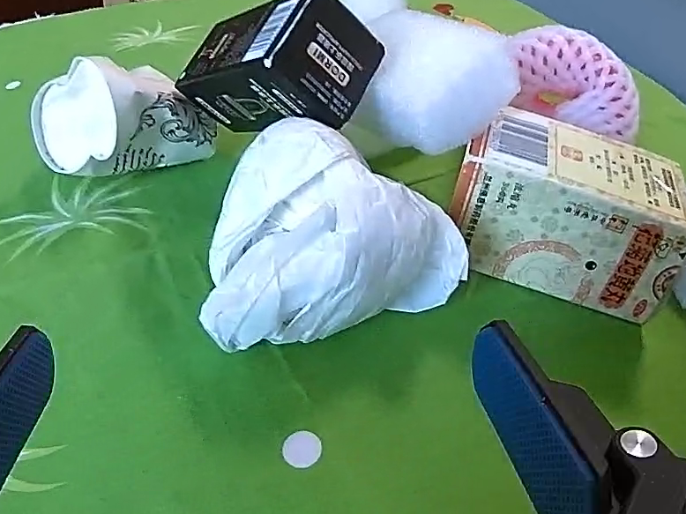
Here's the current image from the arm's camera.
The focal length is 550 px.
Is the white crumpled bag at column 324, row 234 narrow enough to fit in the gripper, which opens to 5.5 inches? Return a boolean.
True

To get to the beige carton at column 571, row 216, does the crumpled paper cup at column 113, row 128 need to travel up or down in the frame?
Down.

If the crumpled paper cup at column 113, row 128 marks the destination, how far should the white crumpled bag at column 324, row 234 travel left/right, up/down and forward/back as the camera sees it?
Left by 3.1 inches, up by 1.4 inches and forward by 2.4 inches.

